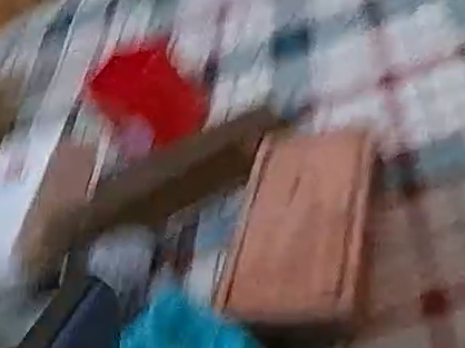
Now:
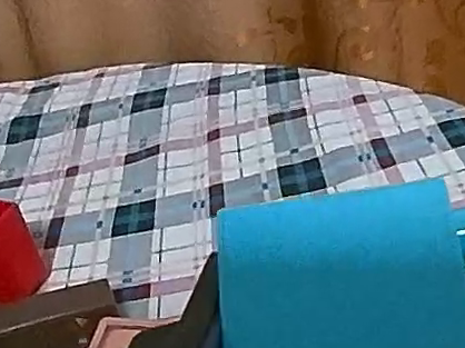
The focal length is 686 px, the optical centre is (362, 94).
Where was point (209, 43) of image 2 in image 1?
out of view
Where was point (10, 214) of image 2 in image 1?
[166, 53]
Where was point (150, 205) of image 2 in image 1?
[307, 27]
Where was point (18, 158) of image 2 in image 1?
[167, 9]
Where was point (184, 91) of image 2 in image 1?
out of view
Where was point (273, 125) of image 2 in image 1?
out of view
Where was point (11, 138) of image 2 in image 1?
out of view
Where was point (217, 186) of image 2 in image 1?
out of view
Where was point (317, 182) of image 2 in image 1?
out of view
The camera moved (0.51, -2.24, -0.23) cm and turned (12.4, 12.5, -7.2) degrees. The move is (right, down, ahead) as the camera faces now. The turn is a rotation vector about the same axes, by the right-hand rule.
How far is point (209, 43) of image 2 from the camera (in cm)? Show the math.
Match in image 1: out of view, so can't triangulate
Depth ≈ 48.0 cm
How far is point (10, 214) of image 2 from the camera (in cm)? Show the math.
Match in image 1: (166, 53)
Lens distortion: too large to triangulate
Depth ≈ 24.7 cm
